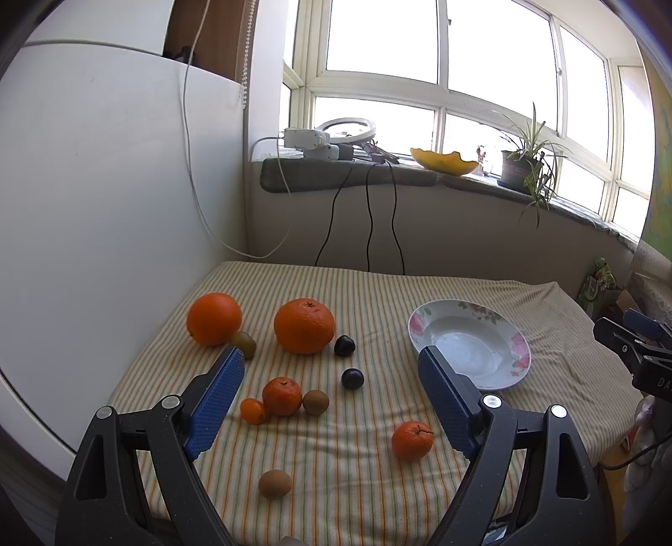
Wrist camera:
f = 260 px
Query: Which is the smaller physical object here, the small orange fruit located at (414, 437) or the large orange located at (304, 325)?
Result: the small orange fruit
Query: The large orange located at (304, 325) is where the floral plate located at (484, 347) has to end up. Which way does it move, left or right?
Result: left
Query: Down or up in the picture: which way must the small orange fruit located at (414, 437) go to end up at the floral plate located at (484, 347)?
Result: up
